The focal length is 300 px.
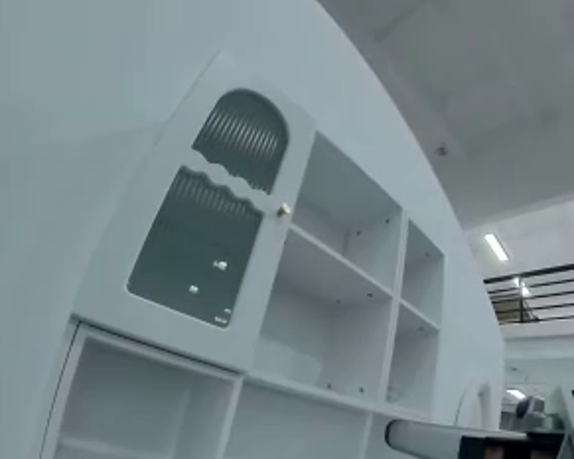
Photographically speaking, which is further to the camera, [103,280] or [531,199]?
[531,199]

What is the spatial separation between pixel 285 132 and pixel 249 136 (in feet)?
0.337

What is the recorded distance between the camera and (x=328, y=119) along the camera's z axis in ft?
4.293

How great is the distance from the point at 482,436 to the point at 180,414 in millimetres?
642

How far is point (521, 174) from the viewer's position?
14.691ft

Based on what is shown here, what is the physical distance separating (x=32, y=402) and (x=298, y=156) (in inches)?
31.25

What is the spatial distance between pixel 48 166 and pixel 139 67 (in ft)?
1.362

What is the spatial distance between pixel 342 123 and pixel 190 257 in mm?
1099

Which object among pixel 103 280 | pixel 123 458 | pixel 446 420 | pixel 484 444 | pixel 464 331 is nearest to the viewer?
pixel 484 444

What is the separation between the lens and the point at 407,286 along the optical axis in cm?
111.2

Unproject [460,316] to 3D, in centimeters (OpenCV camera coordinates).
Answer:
(103.5, 46.4, 156.9)

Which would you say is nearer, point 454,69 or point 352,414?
point 352,414

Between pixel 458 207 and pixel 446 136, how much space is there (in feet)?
4.319

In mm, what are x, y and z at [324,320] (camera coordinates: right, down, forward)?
(122, 286, 915)

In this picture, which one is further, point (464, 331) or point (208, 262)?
point (464, 331)

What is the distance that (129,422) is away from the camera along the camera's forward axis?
20.02 inches

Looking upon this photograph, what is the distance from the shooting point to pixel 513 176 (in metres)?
4.559

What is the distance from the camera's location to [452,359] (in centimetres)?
139.1

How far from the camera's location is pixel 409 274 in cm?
113.4

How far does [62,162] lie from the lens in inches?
25.01

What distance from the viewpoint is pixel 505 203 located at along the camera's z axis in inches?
187.99

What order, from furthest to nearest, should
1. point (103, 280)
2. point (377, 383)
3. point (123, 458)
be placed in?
point (377, 383), point (123, 458), point (103, 280)

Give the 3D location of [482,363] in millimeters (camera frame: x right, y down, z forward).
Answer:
(1318, 815, 1631)
